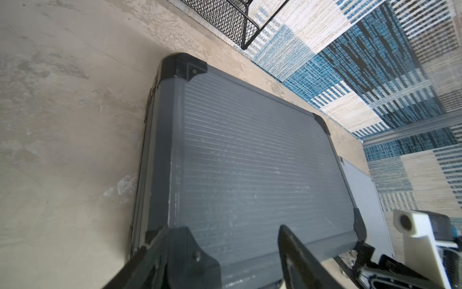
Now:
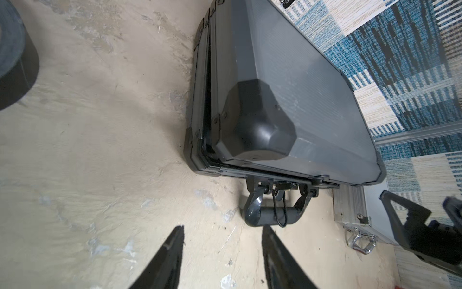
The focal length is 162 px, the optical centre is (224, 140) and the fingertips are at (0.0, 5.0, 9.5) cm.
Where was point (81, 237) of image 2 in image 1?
out of view
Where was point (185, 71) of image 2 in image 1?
[137, 148]
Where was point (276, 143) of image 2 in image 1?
out of view
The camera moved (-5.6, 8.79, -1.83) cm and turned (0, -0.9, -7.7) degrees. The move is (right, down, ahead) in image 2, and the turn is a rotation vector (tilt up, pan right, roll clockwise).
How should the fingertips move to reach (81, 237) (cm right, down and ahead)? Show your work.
Match in image 1: out of view, so can't triangulate
Depth ≈ 13.5 cm
Right of the camera ≈ -11.9 cm
Down from the camera ≈ 7.6 cm
From the fingertips = (right, down, depth) - fingertips = (-11.9, 7.6, 13.5) - (0.0, 5.0, 9.5) = (-11.9, 2.6, 4.0) cm
Between the fingers? no
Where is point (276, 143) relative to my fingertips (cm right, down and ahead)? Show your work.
Match in image 1: out of view, so can't triangulate
Depth ≈ 11.4 cm
Right of the camera = (x - centre x) * depth / focal length = (276 - 224) * 11.4 / 162 = 3.7 cm
Down from the camera = (y - centre y) * depth / focal length = (143 - 140) * 11.4 / 162 = 0.2 cm
From the fingertips = (right, down, depth) - fingertips = (3.7, 0.2, 11.4) - (0.0, 5.0, 9.5) = (3.7, -4.8, 1.9) cm
Between the fingers? no
